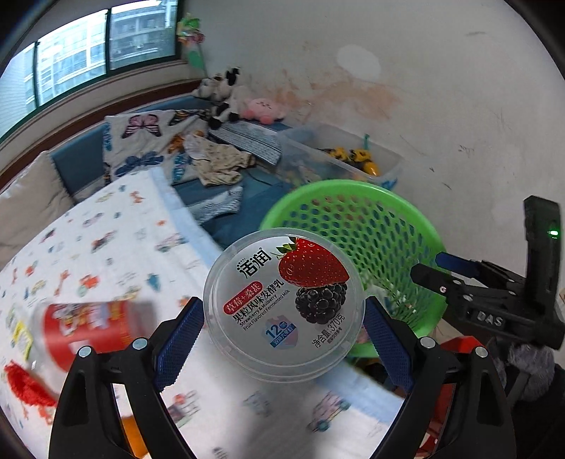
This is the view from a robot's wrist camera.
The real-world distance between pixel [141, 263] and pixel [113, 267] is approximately 2.0 in.
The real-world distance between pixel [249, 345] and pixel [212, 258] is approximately 7.5 in.
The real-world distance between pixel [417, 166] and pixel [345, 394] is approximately 32.9 in.
